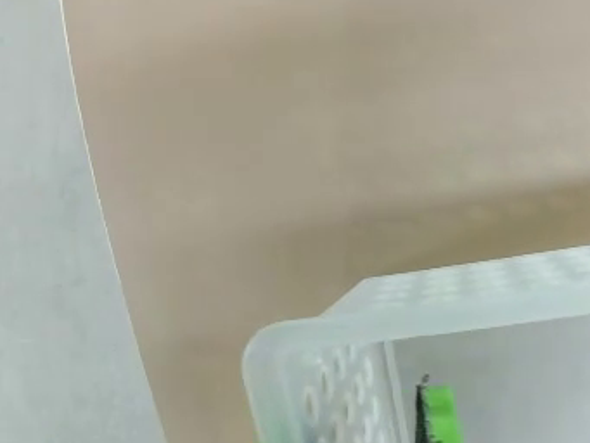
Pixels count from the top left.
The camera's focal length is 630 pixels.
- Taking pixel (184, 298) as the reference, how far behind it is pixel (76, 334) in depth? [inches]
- 41.1 inches.
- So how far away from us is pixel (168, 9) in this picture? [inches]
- 7.3 inches.
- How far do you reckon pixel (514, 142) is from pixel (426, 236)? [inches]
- 1.5 inches.
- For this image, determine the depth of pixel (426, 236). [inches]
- 7.0 inches.
